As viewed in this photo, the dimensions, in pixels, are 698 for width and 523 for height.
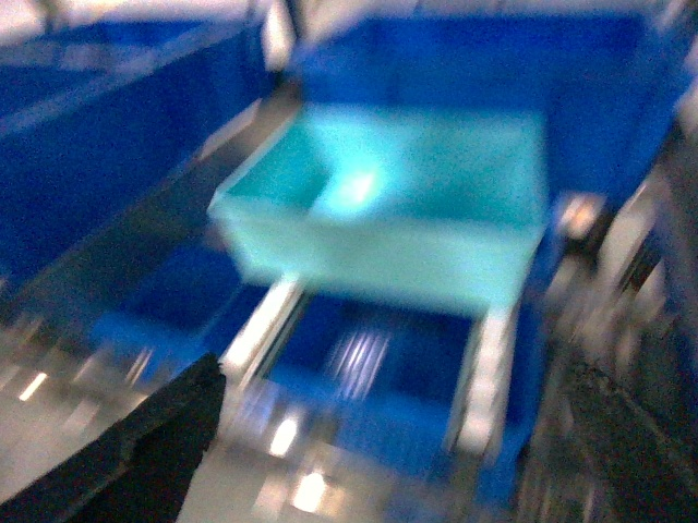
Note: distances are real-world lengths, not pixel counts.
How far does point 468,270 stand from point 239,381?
240mm

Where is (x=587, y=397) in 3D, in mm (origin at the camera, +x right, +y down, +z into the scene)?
(47, 26, 90)

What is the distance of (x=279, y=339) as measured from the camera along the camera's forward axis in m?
0.461

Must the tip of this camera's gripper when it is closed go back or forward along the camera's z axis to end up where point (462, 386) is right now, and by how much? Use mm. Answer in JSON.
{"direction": "forward", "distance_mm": 287}

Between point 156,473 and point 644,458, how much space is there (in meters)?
0.082

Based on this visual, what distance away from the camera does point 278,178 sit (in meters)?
0.528

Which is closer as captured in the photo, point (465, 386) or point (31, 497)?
point (31, 497)

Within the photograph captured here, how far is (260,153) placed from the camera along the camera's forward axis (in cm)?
49.9

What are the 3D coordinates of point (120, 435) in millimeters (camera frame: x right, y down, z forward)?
(-40, 28, 73)

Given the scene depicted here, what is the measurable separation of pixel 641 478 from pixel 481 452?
314 mm

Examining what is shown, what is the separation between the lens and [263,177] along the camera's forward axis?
19.69 inches

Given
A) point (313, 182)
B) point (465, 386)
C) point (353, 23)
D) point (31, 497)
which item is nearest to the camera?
point (31, 497)

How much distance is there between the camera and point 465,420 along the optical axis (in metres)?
0.368

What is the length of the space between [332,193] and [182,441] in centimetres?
54.4

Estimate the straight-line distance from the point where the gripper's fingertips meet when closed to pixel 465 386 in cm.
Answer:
30.9

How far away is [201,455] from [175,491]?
0.036ft

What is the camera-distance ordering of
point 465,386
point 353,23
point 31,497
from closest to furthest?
point 31,497 < point 465,386 < point 353,23

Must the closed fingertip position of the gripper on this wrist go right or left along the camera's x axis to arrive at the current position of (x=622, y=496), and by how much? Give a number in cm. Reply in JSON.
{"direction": "right", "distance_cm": 4.0}

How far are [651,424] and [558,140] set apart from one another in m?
0.533

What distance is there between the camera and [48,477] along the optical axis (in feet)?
0.216

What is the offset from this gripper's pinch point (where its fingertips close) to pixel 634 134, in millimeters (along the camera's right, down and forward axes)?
(310, -180, 403)

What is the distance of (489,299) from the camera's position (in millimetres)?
409

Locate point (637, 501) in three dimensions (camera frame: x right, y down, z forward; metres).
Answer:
(0.049, 0.041, 0.077)

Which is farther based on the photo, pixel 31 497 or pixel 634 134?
pixel 634 134

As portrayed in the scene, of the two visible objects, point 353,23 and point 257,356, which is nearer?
point 257,356

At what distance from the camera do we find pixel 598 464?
8.7 cm

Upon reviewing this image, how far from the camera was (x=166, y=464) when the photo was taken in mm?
74
